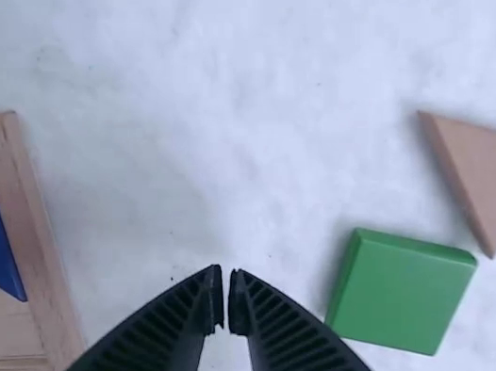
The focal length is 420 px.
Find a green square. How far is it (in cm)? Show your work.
Location: (401, 289)
Edge pixels: (335, 278), (457, 305)
Span in pixels = sqrt((457 - 335)**2 + (305 - 278)**2) = 125 px
True span ~ 3.6 cm
Distance = focal length * true span / span in pixels = 420 * 3.6 / 125 = 12.1 cm
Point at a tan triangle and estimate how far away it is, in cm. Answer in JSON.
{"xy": [483, 176], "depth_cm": 11.6}
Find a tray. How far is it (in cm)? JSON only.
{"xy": [30, 247], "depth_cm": 12.8}
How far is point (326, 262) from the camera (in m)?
0.135
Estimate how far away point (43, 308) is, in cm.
14.2
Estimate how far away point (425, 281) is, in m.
0.126
